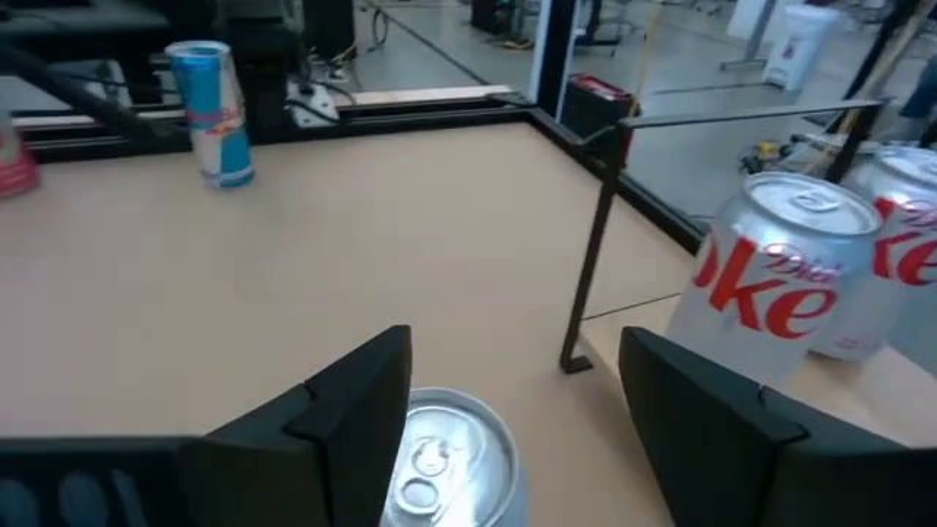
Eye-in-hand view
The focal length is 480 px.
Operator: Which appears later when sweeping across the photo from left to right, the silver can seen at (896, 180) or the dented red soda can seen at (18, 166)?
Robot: the silver can
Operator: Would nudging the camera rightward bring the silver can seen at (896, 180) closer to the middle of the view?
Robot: yes
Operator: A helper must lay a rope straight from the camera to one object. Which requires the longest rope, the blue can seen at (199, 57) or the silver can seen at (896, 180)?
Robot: the blue can
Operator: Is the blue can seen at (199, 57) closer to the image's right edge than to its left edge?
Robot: no
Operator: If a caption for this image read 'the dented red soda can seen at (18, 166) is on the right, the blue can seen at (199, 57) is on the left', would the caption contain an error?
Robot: yes
